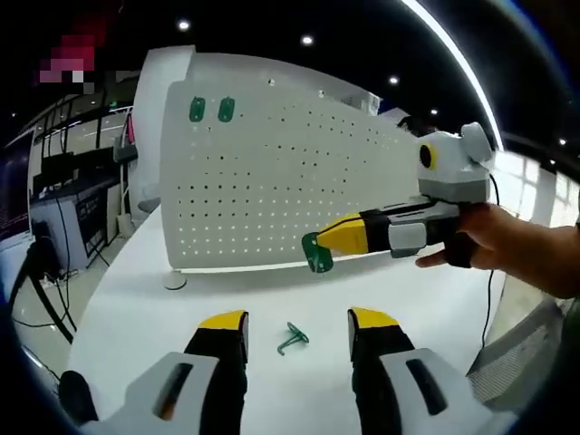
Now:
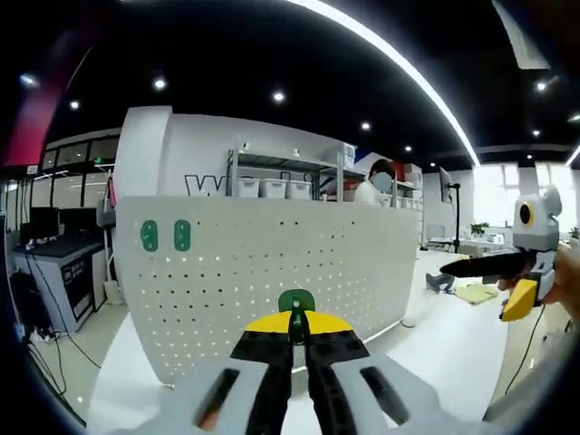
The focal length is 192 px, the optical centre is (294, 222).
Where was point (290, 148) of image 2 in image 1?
[315, 89]
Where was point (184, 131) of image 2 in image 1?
[208, 69]
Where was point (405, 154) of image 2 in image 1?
[430, 116]
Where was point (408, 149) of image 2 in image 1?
[433, 112]
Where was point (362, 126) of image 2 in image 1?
[390, 80]
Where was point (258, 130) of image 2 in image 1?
[284, 69]
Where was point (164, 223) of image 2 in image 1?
[212, 100]
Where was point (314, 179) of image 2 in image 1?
hidden
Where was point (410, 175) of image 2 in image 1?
hidden
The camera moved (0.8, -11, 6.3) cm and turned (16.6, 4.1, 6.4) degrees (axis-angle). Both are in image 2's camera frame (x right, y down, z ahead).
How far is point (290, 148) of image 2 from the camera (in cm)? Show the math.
Same point in image 1: (315, 89)
Lens distortion: too large to triangulate
Depth by eye ≈ 299.7 cm
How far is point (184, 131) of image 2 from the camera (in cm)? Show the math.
Same point in image 1: (208, 69)
Lens distortion: too large to triangulate
Depth by eye ≈ 219.7 cm
